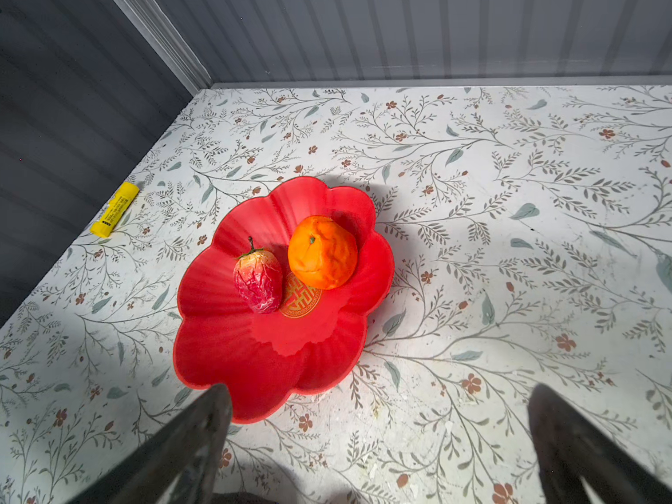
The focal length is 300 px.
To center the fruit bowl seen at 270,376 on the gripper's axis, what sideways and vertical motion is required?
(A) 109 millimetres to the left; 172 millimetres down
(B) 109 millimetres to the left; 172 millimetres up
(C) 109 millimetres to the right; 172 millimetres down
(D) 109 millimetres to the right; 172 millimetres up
A
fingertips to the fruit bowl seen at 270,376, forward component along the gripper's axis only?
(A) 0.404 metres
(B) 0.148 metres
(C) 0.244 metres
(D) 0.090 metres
B
